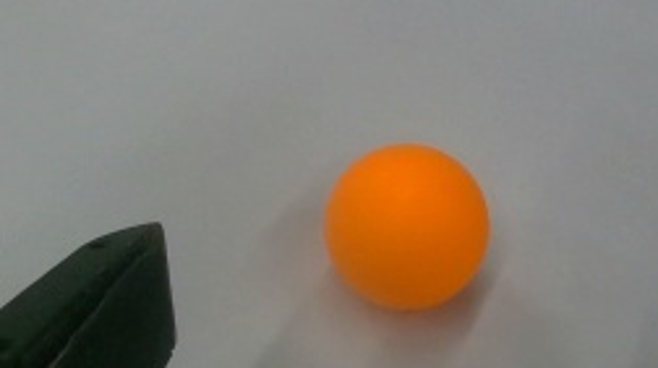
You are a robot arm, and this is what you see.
width (the small round orange plastic ball): 37 mm
